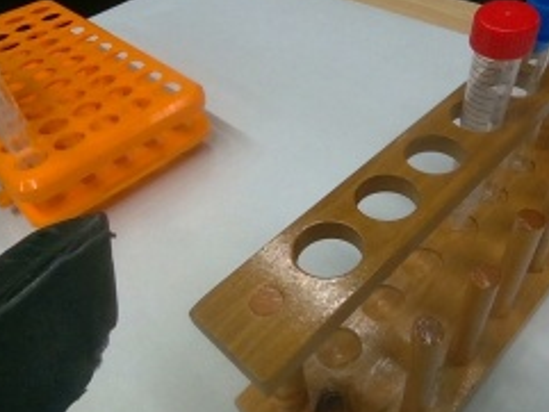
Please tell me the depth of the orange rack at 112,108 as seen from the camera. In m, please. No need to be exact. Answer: 0.30 m
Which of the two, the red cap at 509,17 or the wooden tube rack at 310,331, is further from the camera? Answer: the red cap
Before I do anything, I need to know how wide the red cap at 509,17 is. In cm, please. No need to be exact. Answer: 2 cm
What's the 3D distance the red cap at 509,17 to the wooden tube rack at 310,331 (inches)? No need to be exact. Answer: 5 in
